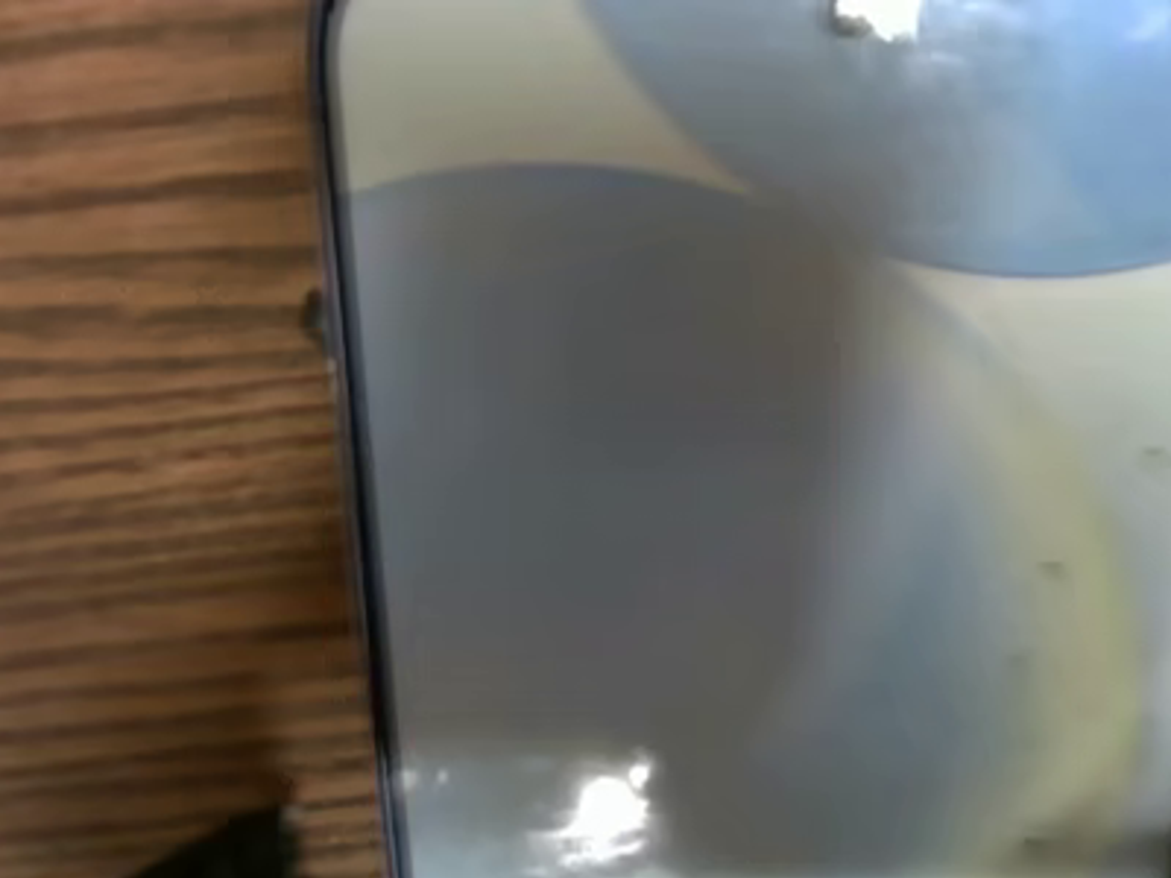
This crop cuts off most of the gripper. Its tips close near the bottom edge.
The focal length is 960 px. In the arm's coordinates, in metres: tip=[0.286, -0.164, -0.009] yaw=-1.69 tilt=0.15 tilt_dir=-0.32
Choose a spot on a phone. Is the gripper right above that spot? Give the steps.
Phone: at (824, 279)
Where the gripper would land: (690, 864)
Gap right in the picture ≈ 0.009 m
Gap up in the picture ≈ 0.057 m
Picture right, in the arm's axes = (cos(yaw), sin(yaw)) = (cos(-1.69), sin(-1.69)) = (-0.119, -0.993)
Picture up, in the arm's axes = (-sin(yaw), cos(yaw)) = (0.993, -0.119)
Move = gap right * picture right + gap up * picture up = 0.009 * (-0.119, -0.993) + 0.057 * (0.993, -0.119) = (0.056, -0.016) m
Goal = tip + move = (0.286, -0.164) + (0.056, -0.016) = (0.342, -0.180) m
Length of the move = sqrt(0.056^2 + (-0.016)^2) = 0.058 m
Lined up (within 0.02 m)? 0.058 >= 0.02, so no
